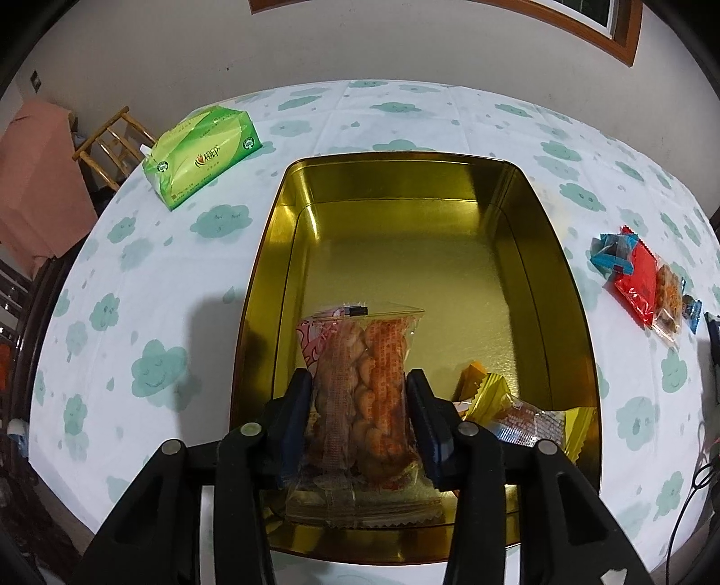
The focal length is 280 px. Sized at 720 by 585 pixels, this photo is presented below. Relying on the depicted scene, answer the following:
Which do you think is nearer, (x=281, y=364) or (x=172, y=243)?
(x=281, y=364)

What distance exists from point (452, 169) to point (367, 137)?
13.7 cm

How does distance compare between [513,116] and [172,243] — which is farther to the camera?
[513,116]

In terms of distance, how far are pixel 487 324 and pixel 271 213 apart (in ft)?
0.501

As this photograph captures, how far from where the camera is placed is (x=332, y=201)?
0.213m

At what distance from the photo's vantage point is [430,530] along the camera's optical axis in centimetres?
11.3

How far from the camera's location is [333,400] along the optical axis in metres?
0.104

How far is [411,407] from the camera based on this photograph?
0.096 m

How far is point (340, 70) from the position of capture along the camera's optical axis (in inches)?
31.25

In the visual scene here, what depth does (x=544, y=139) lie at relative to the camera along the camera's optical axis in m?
0.268

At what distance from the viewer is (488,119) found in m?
0.288

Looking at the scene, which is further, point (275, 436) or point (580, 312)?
point (580, 312)

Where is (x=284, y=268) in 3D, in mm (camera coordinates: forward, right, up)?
(179, -49, 24)

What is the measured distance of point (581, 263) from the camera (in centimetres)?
18.0

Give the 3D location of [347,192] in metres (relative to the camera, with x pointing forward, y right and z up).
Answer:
(0.207, -0.009, 0.090)

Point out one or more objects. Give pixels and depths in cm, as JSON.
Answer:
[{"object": "gold tin", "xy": [531, 216], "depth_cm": 15.7}]

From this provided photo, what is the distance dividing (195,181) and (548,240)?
0.330 metres

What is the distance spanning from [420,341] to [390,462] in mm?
89
